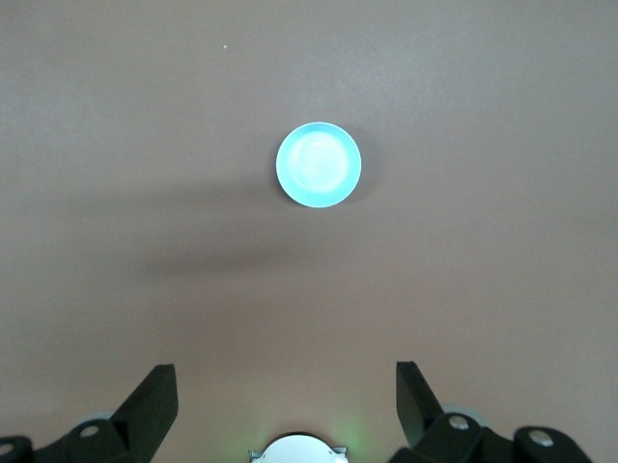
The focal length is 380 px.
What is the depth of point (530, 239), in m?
0.605
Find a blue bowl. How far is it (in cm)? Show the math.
Pixel: (319, 164)
Edges: (275, 164), (361, 164)
Size in pixels = 361 - 275 = 86 px
Real size ≈ 12.5 cm
Distance = focal length * real size / size in pixels = 380 * 12.5 / 86 = 55.2 cm
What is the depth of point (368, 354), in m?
0.663
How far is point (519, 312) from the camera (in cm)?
63.9
